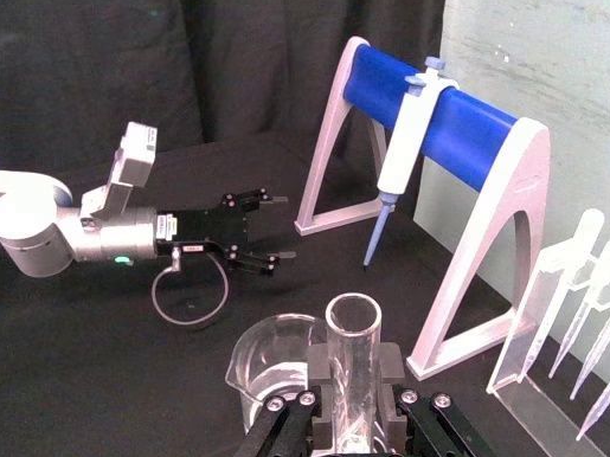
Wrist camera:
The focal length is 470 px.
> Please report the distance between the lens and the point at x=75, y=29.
71.4 cm
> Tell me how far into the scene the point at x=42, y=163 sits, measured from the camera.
82.0 cm
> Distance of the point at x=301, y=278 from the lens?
61.6 cm
